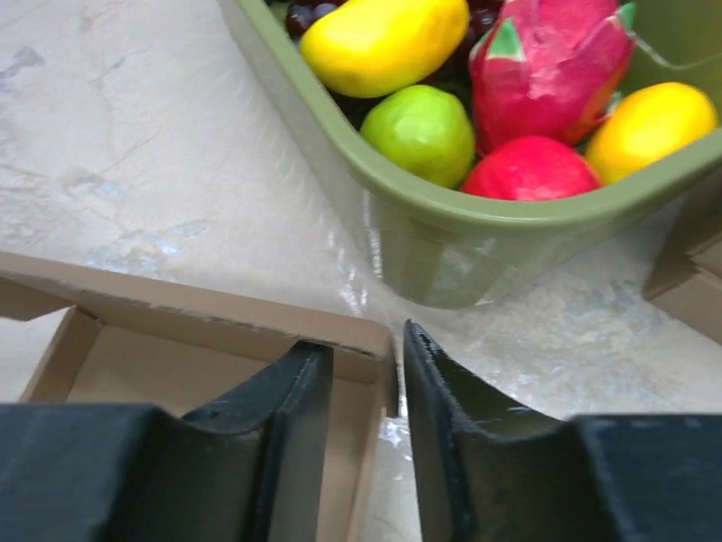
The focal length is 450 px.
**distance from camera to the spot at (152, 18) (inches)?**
Roughly 16.2 inches

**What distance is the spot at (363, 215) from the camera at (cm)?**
Roughly 20.9 centimeters

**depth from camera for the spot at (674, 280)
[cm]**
Roughly 27.7 centimeters

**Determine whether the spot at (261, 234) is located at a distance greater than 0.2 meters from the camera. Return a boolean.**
True

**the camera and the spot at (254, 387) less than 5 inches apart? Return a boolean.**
True

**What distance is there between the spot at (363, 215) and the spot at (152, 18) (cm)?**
Roughly 35.6 centimeters

